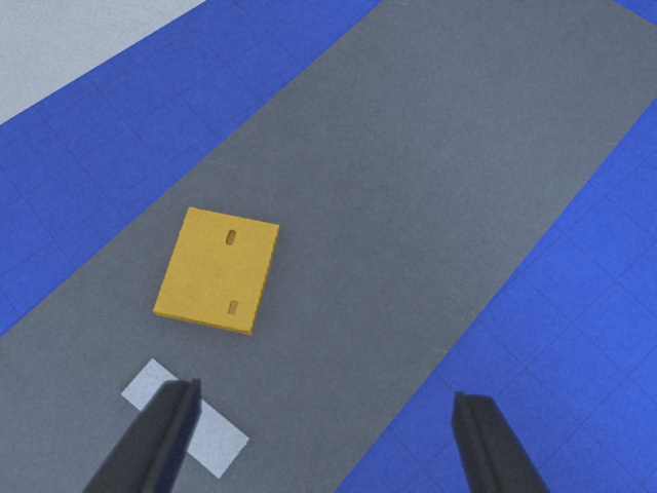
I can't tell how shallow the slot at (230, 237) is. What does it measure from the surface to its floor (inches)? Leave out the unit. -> 0.2
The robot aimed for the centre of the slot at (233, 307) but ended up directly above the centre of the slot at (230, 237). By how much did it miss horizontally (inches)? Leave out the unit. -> 1.8
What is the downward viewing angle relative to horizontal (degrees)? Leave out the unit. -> 67
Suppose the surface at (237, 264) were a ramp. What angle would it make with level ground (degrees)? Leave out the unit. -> 0
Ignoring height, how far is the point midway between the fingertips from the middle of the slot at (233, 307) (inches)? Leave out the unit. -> 3.9
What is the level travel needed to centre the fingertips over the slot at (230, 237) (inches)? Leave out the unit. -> 5.6
